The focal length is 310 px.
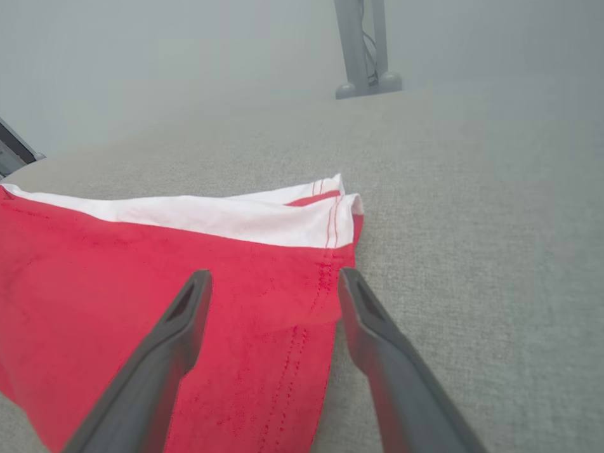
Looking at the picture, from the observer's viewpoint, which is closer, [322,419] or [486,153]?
[322,419]

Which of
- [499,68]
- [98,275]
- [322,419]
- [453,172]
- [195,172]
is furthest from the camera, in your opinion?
[499,68]

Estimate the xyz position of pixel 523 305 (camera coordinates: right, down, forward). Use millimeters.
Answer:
(95, 34, 143)

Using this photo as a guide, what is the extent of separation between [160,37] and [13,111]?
22.32 inches

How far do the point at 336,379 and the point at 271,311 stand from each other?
4.1cm

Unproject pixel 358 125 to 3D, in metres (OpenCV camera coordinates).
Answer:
(0.047, -0.086, 0.272)

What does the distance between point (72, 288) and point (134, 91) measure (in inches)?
25.77

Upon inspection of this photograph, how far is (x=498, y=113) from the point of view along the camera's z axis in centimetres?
23.8

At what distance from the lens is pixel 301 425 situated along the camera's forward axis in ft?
0.392

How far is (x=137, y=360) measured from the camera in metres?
0.066

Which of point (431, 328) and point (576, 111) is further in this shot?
point (576, 111)

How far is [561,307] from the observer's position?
0.458ft

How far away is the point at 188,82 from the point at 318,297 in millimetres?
640

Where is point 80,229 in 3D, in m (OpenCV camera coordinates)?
(-0.153, 0.003, 0.202)

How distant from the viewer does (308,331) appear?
13.8 centimetres

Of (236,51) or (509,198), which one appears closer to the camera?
(509,198)

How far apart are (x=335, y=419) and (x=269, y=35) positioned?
0.591 m

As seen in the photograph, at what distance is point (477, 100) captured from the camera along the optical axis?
0.256 meters

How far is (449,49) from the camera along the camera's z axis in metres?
0.528

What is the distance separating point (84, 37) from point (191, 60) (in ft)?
0.774

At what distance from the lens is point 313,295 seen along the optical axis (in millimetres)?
151

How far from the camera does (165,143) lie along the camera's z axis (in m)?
0.356

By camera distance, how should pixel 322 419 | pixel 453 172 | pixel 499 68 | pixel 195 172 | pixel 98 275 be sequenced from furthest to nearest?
1. pixel 499 68
2. pixel 195 172
3. pixel 453 172
4. pixel 98 275
5. pixel 322 419
